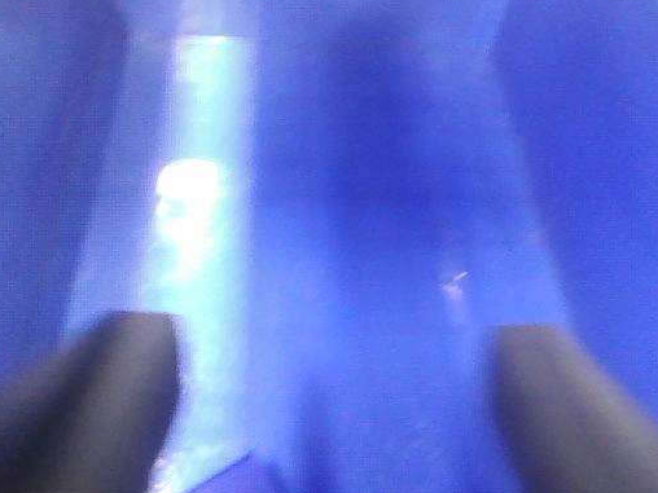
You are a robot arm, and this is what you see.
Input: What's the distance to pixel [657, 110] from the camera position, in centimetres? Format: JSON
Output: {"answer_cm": 29.4}
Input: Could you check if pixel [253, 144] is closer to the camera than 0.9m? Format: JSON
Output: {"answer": true}
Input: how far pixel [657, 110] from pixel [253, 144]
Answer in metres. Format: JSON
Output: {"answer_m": 0.246}
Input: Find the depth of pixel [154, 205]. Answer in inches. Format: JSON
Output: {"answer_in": 15.7}
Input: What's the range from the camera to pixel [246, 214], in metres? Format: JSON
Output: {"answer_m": 0.403}
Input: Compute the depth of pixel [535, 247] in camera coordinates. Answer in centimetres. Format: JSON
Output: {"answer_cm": 40.2}
